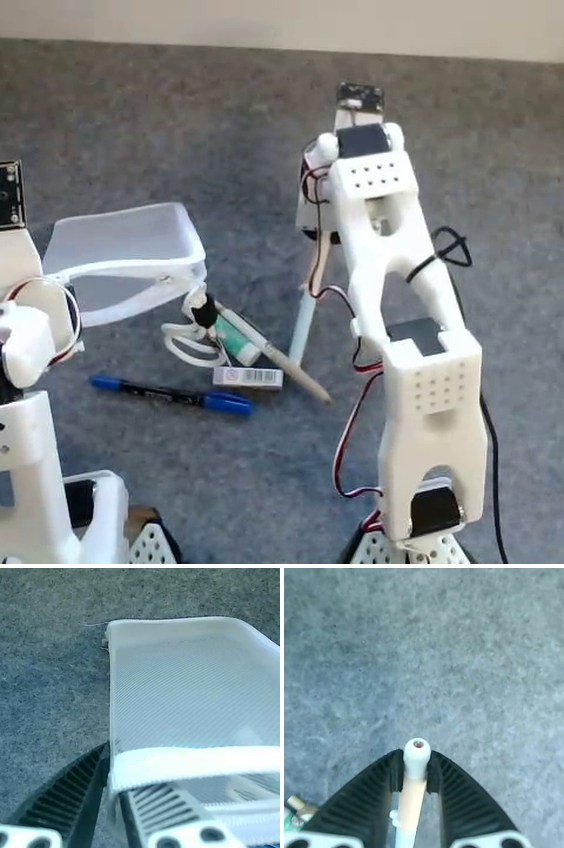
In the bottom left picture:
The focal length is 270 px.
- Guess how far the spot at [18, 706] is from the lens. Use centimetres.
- 30.3 cm.
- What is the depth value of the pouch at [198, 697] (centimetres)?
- 27.6 cm.
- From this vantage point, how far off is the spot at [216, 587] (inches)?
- 13.5 in.
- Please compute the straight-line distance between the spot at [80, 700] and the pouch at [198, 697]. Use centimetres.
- 12.8 cm.
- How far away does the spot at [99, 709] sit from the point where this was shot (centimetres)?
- 30.6 cm.
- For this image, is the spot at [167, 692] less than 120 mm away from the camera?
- No.
